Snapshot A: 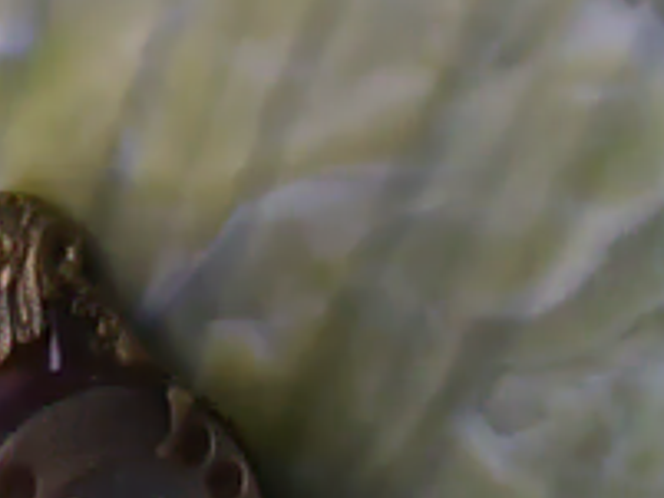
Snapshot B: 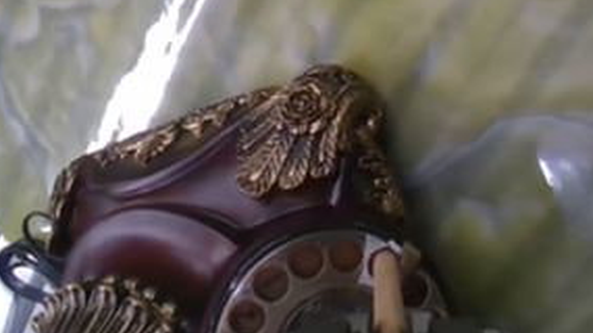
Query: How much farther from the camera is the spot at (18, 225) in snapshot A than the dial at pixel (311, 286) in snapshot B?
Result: 95 mm
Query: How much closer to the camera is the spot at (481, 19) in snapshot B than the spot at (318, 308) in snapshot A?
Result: 96 mm
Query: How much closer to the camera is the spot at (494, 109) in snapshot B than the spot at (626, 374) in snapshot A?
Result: 76 mm
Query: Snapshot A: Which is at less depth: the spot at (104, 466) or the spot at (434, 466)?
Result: the spot at (104, 466)
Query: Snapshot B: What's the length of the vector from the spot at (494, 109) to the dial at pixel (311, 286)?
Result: about 98 mm
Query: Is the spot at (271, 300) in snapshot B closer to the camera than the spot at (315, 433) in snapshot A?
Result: yes
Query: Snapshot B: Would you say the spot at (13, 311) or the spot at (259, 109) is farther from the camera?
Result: the spot at (13, 311)
